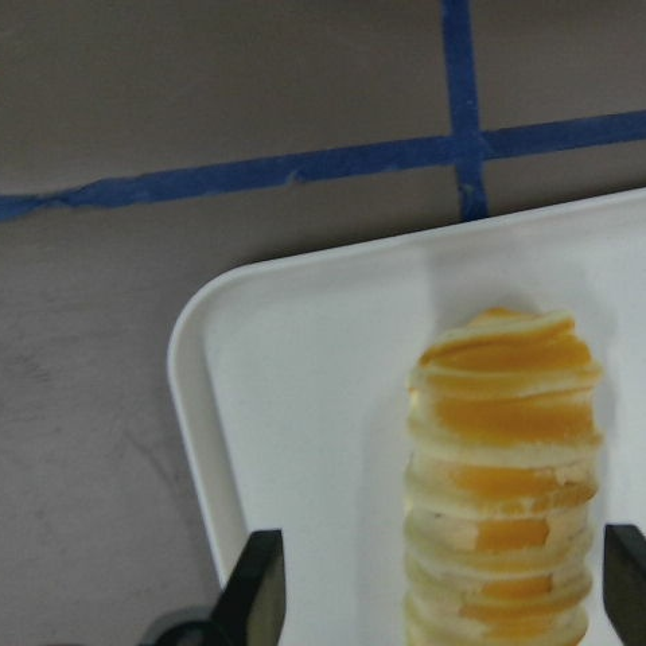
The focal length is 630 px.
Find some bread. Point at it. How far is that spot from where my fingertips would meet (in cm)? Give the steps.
Where the fingertips would meet: pixel (440, 550), depth ~ 16.0 cm
Bread: pixel (501, 423), depth ~ 19.5 cm
Forward = object depth - fingertip depth = 19.5 - 16.0 = 3.5 cm
Right of the fingertips ~ 2.1 cm
Down from the fingertips ~ -2.7 cm
Straight-line distance = sqrt(forward**2 + right**2 + down**2) = sqrt(3.5**2 + 2.1**2 + (-2.7)**2) = 4.9 cm
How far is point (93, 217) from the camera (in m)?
0.217
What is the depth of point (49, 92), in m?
0.209
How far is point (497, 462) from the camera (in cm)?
19.4
